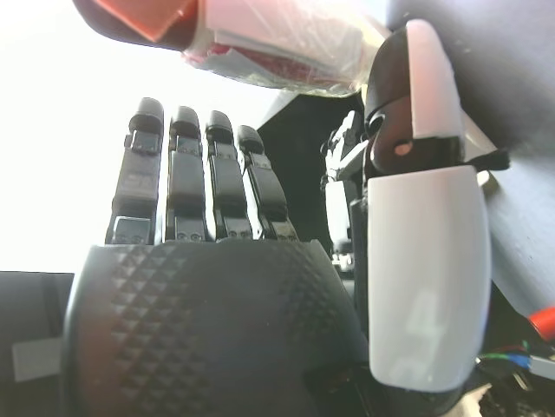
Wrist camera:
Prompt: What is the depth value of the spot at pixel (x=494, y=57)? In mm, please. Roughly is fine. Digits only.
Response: 143

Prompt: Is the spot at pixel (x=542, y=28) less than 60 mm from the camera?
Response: no

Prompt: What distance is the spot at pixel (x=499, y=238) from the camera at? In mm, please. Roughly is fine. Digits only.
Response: 337

